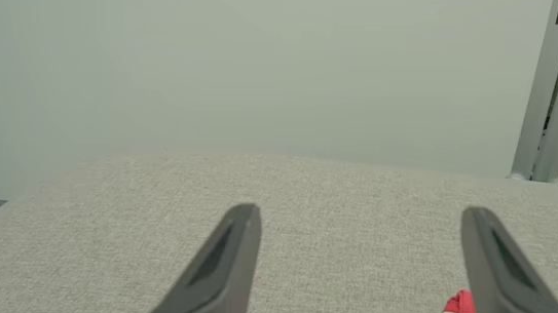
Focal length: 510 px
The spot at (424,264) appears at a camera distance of 12.5 inches.
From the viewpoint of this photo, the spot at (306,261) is 12.8 inches away.
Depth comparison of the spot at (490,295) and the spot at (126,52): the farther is the spot at (126,52).
